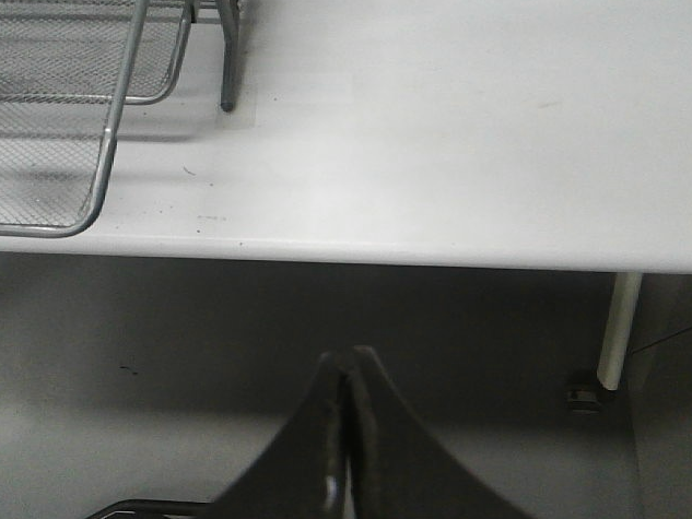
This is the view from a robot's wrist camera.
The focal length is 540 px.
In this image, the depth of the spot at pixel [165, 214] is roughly 39 cm.
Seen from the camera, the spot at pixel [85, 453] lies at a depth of 102 cm.
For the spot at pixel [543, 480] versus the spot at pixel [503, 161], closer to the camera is the spot at pixel [503, 161].
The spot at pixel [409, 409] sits 9 cm from the camera.
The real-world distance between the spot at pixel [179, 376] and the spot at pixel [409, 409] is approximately 104 cm.
